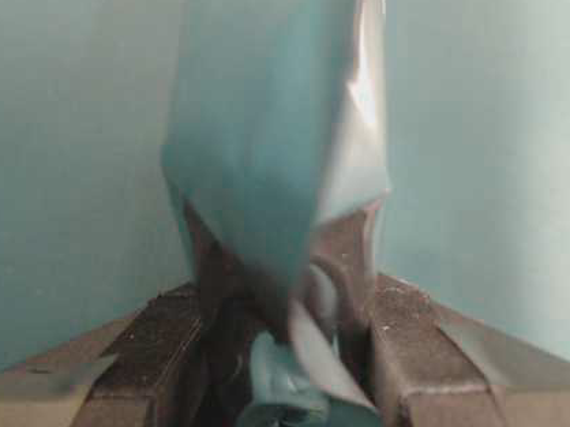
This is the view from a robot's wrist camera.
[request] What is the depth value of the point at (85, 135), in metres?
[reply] 0.161 m
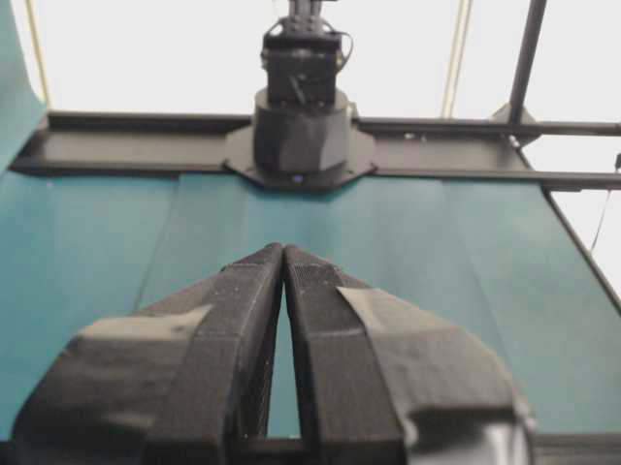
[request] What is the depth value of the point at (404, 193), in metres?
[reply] 0.772 m
